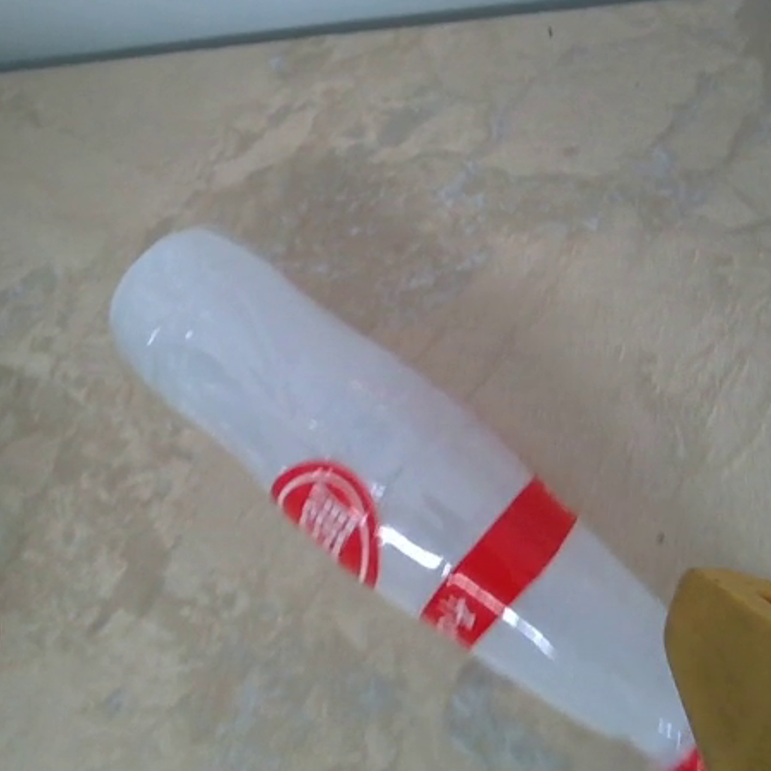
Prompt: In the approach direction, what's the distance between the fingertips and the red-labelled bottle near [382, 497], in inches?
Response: Approx. 2.4 inches

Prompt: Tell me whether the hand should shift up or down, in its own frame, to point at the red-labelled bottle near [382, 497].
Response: Down

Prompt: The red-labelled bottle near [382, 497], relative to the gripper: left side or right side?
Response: Right

